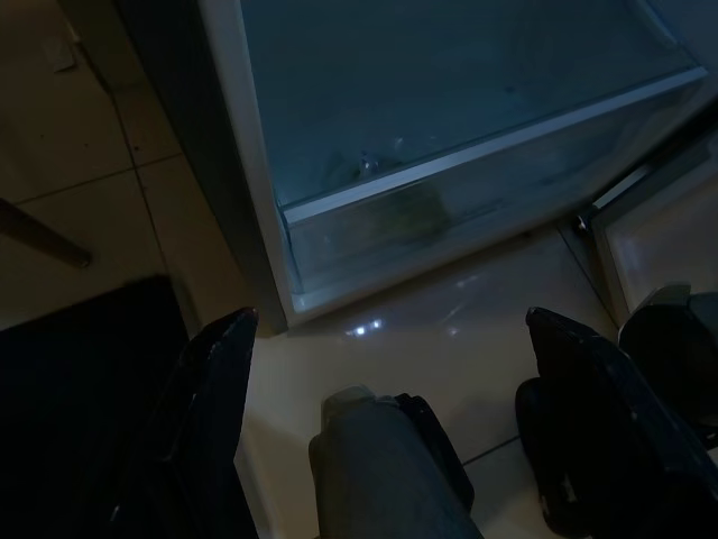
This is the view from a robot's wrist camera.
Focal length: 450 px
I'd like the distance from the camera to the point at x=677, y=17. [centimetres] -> ~45.8 cm.
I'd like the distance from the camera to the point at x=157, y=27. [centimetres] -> ~13.2 cm.
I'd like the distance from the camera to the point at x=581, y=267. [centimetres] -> ~69.2 cm.
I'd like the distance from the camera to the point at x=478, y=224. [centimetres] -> ~58.7 cm.
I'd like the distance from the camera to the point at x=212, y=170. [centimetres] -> ~20.8 cm.
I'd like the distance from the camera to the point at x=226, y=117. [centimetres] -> ~18.0 cm.
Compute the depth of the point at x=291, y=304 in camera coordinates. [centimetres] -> ~50.4 cm.
